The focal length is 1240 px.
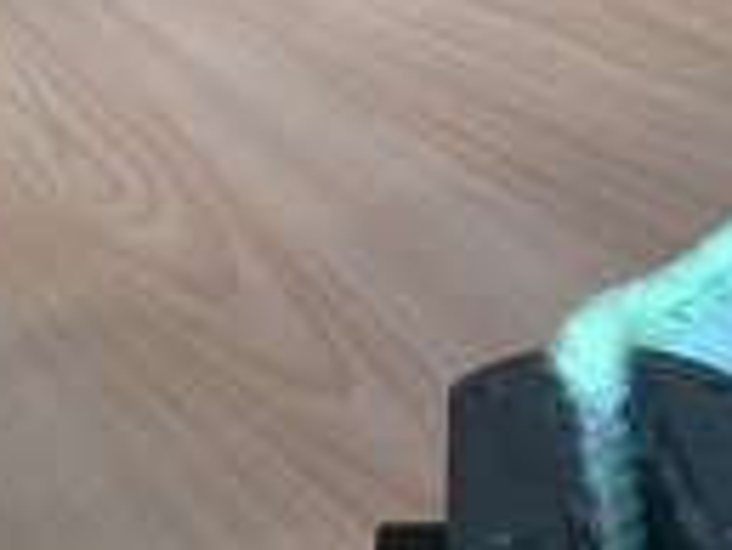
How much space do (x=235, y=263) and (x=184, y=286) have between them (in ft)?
0.036

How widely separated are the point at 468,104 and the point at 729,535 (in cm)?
20.8

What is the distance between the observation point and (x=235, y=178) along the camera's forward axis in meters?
0.277

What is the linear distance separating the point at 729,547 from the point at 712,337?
0.045 m

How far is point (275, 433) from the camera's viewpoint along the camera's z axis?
21.3 cm

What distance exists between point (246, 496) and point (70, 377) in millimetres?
53

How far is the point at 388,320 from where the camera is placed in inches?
8.96

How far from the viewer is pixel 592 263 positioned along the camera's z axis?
0.738ft

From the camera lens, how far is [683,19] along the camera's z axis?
0.281m

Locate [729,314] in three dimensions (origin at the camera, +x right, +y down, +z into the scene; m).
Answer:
(0.036, 0.004, 0.119)

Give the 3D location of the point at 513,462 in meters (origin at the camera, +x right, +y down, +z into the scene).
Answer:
(0.011, 0.014, 0.089)

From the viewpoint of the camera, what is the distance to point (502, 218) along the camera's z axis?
242 mm

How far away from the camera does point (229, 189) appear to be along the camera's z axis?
0.274 meters

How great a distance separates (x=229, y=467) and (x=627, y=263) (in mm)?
80

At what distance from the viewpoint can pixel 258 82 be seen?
0.306 m

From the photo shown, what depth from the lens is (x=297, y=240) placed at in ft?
0.834

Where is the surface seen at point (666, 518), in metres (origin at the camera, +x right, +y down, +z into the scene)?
(0.021, 0.017, 0.084)
